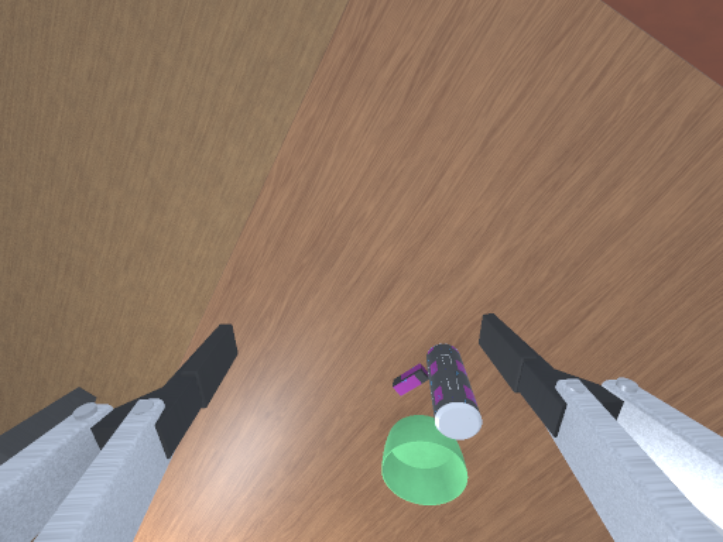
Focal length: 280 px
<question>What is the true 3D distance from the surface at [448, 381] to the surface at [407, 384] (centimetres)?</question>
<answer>roughly 11 centimeters</answer>
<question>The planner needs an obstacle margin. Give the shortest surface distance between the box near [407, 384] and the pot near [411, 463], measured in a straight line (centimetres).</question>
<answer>roughly 5 centimeters</answer>
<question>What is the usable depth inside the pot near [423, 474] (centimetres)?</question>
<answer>roughly 6 centimeters</answer>
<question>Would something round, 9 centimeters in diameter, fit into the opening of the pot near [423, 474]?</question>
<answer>yes</answer>
